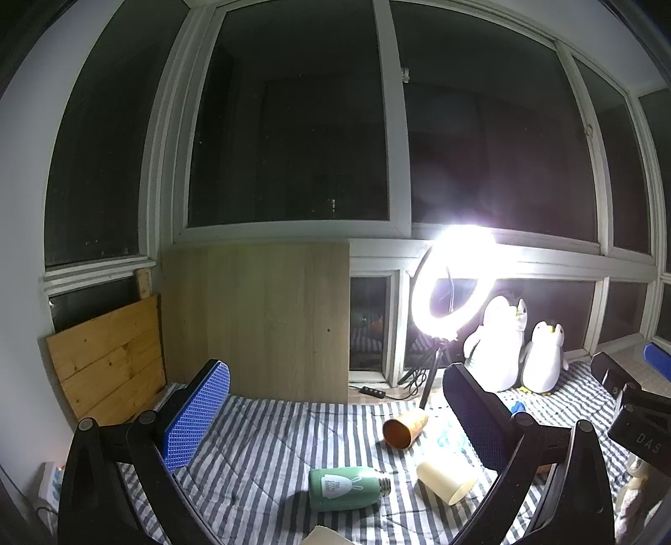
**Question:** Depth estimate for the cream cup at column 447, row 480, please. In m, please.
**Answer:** Maybe 0.293 meters.

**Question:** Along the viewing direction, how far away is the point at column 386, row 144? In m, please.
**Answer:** Around 0.612 meters.

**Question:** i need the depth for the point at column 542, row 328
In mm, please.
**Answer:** It's 556 millimeters away.

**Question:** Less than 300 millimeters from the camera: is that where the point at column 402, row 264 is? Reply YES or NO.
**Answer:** NO

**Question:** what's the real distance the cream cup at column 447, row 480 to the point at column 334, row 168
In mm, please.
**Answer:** The distance is about 729 millimeters.

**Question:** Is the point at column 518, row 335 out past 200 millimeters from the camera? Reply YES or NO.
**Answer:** YES

